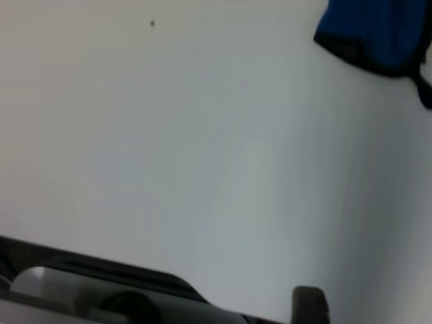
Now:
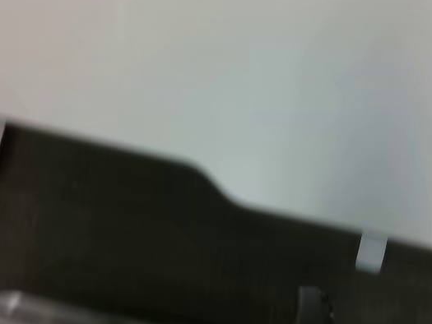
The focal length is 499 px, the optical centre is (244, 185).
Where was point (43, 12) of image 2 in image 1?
[33, 146]
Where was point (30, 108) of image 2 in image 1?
[32, 232]
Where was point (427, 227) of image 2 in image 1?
out of view
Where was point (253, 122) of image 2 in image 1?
[229, 248]
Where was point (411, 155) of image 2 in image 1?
[368, 280]
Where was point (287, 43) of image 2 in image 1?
[258, 178]
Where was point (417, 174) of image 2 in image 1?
[372, 297]
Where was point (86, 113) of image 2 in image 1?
[82, 237]
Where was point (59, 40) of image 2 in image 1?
[51, 172]
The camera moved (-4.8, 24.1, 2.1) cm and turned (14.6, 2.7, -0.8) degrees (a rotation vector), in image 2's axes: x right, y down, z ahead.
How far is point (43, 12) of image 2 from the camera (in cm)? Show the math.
Same point in image 1: (33, 146)
Lens distortion: small
Corrected for the turn = (33, 146) rotated by (-14.6, -2.7, 0.8) degrees = (2, 271)
Shift in y = 271 - 12 = 259 px
Pixels from centre = 271 - 185 = 86 px
Depth = (focal length × move down - pixels from centre × move ahead) / shift = (499 × 24.1 - 86 × 2.1) / 259 = (12025.9 - 180.6) / 259 = 11845.3 / 259 = 45.7 cm
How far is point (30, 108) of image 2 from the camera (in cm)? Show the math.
Same point in image 1: (32, 232)
Lens distortion: small
Corrected for the turn = (32, 232) rotated by (-14.6, -2.7, 0.8) degrees = (-12, 366)
Shift in y = 366 - 108 = 258 px
Pixels from centre = 366 - 185 = 181 px
Depth = (focal length × move down - pixels from centre × move ahead) / shift = (499 × 24.1 - 181 × 2.1) / 258 = (12025.9 - 380.1) / 258 = 11645.8 / 258 = 45.1 cm
